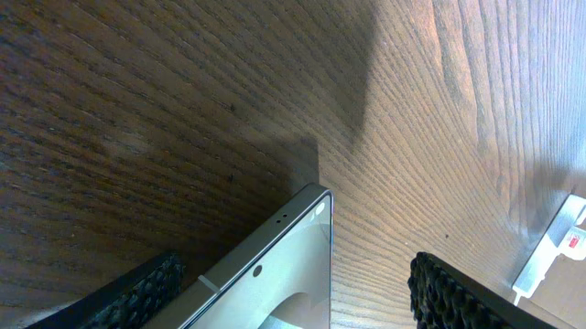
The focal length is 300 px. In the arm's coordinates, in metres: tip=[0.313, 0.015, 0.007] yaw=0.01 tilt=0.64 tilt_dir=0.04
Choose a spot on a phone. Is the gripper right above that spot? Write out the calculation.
Phone: pixel (263, 291)
Spot straight below the gripper: (287, 264)
Gap right in the image ~ -0.011 m
Gap up in the image ~ -0.003 m
Image right, in the arm's axes = (cos(yaw), sin(yaw)) = (cos(0.01), sin(0.01)) = (1.000, 0.010)
Image up, in the arm's axes = (-sin(yaw), cos(yaw)) = (-0.010, 1.000)
Move = gap right * image right + gap up * image up = -0.011 * (1.000, 0.010) + (-0.003) * (-0.010, 1.000) = (-0.011, -0.003) m
Target = tip + move = (0.313, 0.015) + (-0.011, -0.003) = (0.302, 0.012) m
Distance to move = sqrt((-0.011)**2 + (-0.003)**2) = 0.011 m
Lined up (within 0.02 m)? 0.011 < 0.02, so yes
